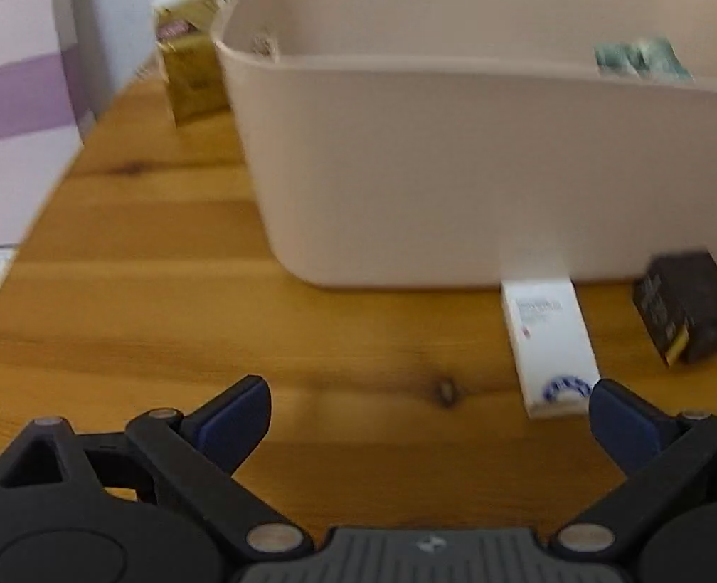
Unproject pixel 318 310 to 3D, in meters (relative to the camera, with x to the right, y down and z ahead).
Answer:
(-0.018, 0.009, 0.239)

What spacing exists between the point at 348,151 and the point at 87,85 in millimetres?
608

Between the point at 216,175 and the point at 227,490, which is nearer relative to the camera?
the point at 227,490

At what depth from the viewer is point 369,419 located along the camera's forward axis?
20.1cm

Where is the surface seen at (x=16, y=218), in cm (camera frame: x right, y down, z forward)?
(-47.5, -9.0, 61.5)

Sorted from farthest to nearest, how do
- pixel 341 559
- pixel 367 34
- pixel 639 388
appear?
1. pixel 367 34
2. pixel 639 388
3. pixel 341 559

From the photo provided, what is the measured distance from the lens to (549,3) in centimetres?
29.7

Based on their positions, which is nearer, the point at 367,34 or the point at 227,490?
the point at 227,490

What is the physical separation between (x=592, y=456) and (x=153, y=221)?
9.89 inches

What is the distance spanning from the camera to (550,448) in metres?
0.187

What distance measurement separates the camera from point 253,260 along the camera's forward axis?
261 mm

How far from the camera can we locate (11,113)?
0.514 metres

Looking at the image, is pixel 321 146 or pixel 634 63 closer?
pixel 321 146

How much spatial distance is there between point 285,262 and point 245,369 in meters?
0.049

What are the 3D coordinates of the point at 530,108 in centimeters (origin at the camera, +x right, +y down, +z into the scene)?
(5.2, -5.6, 14.9)

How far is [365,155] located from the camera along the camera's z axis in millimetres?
170

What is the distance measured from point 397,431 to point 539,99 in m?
0.129

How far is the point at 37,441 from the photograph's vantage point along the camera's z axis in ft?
0.280

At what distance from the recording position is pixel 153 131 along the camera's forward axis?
1.153 ft

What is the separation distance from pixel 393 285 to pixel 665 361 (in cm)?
12.6

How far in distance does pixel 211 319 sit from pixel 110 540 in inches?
7.19

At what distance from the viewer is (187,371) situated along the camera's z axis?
0.220 m

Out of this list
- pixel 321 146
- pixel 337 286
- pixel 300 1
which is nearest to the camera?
pixel 321 146
